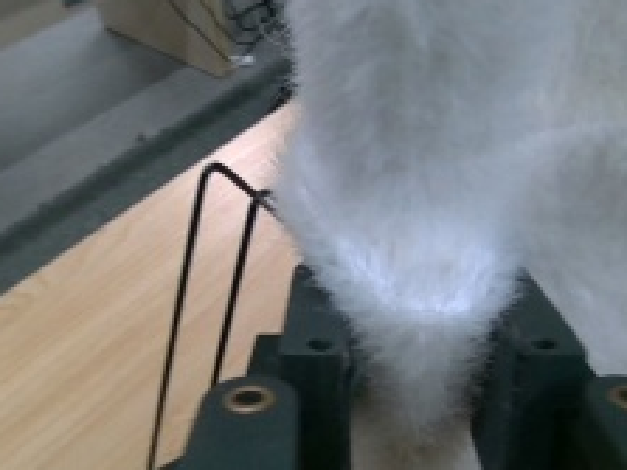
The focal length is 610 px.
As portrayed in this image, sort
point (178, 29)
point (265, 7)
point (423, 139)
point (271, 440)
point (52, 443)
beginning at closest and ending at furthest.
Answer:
point (271, 440) < point (423, 139) < point (52, 443) < point (178, 29) < point (265, 7)

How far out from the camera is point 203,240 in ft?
1.502

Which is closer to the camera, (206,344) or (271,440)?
(271,440)

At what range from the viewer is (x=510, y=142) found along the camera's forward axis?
92 mm

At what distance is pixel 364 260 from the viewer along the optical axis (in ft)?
0.294

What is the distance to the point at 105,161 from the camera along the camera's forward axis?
1.514 m

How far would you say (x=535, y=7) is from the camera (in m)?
0.084

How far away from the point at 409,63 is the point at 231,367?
31.8 cm

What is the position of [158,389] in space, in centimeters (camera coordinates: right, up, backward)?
(-9.3, -9.4, -37.0)

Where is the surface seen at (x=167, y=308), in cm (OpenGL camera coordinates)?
(-9.8, -5.0, -41.5)

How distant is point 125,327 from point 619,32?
0.367m

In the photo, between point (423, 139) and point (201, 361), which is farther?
point (201, 361)

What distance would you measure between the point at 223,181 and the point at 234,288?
0.396 feet

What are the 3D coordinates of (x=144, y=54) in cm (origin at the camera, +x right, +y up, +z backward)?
(-50.1, 53.5, -187.4)

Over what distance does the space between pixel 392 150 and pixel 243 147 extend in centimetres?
45.9

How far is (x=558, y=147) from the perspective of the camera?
3.87 inches

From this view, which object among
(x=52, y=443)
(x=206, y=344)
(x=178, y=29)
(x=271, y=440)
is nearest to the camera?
(x=271, y=440)

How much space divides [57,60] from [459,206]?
202.8cm

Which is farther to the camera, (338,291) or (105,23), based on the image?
(105,23)

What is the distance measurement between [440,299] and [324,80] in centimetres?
3.5

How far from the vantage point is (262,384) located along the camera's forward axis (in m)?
0.070

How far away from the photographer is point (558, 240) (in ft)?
0.343

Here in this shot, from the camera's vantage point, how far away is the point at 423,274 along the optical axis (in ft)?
0.290
